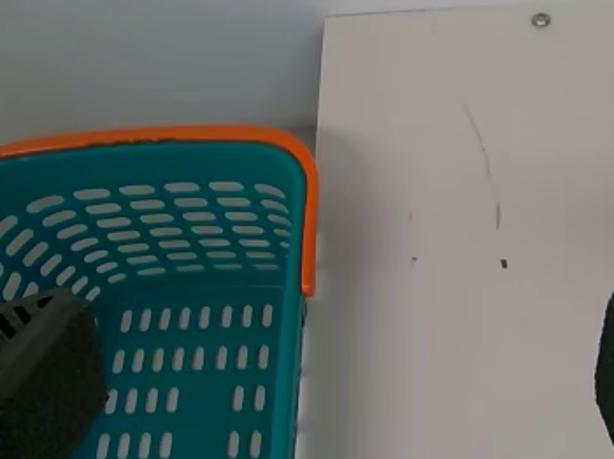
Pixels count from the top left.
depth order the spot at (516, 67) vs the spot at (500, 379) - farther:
spot at (516, 67)
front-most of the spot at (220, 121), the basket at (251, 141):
basket at (251, 141)
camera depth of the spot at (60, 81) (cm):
66.1
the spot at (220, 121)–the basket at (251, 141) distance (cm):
24.3
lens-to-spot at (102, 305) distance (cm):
62.8
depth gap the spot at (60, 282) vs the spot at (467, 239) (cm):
14.4
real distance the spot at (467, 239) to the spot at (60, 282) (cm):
33.9
